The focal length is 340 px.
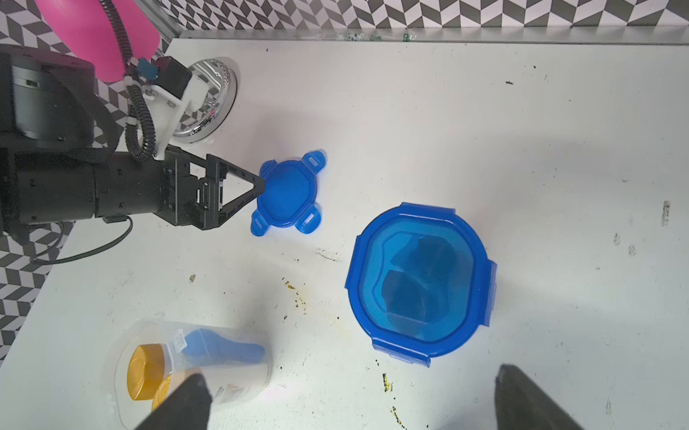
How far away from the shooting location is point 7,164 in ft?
0.74

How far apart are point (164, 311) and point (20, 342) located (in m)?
0.31

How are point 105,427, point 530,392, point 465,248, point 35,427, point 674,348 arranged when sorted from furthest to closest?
point 35,427 → point 105,427 → point 674,348 → point 465,248 → point 530,392

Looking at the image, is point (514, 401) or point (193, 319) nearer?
point (514, 401)

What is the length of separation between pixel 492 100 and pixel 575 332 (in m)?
0.23

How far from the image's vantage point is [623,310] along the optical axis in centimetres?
28.2

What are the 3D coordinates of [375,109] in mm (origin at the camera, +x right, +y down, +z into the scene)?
(41, -127, 428)

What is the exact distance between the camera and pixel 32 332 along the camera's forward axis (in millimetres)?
529

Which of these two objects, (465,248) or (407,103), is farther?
(407,103)

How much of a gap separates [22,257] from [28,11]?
39.0cm

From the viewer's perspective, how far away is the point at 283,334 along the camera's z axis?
0.37 m

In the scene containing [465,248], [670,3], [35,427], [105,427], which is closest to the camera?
[465,248]

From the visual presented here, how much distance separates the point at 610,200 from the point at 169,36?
30.19 inches

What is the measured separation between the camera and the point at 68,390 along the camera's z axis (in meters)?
0.46

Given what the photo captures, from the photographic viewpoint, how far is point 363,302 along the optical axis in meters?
0.21

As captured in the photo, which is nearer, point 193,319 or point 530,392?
point 530,392

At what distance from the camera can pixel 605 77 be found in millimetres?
346

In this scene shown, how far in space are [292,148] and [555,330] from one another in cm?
34.4

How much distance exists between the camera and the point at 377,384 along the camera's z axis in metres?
0.33

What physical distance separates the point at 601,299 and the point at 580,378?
63 mm

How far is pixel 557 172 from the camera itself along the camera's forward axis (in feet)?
1.09

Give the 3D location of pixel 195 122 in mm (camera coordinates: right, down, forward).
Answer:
(-241, -141, 530)

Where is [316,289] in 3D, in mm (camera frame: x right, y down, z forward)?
(-31, 78, 377)
